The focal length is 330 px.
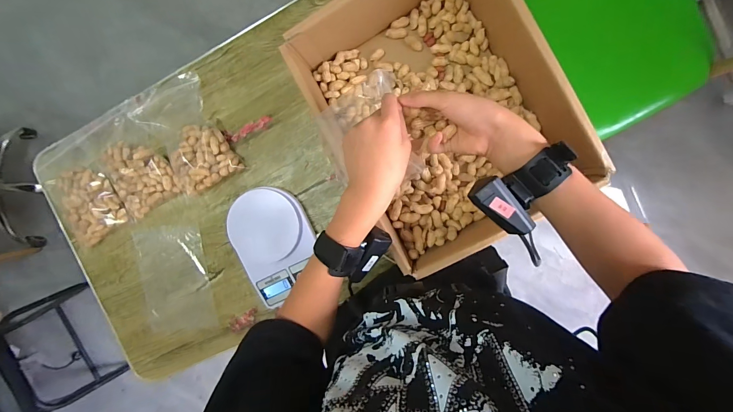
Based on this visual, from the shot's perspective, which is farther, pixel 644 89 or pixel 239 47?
pixel 644 89

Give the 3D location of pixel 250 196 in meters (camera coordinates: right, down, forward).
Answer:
(-0.209, -0.017, 0.587)

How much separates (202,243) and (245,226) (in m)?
0.132

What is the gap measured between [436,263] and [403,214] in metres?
0.098

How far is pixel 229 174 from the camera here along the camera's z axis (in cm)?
62.1

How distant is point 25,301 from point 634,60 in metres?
2.706

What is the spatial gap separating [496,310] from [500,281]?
0.130 m

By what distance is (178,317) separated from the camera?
671 millimetres

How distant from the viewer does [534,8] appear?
888mm

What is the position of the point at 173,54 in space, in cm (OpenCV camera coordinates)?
(-84.4, -66.4, 142.7)

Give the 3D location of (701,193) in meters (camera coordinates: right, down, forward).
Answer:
(1.279, -0.047, 1.242)

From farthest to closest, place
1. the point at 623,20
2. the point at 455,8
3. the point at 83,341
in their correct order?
the point at 83,341
the point at 623,20
the point at 455,8

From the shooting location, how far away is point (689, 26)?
0.754 meters

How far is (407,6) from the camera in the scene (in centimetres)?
54.3

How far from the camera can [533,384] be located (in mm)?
230

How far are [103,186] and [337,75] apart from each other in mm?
532

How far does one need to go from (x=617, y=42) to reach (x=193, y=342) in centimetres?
124.3

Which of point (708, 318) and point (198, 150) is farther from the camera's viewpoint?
point (198, 150)

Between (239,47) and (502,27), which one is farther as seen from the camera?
(239,47)

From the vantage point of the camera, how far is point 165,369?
708 mm

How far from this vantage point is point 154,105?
2.038 ft

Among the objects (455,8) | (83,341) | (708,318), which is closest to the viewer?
(708,318)

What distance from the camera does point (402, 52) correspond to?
22.29 inches
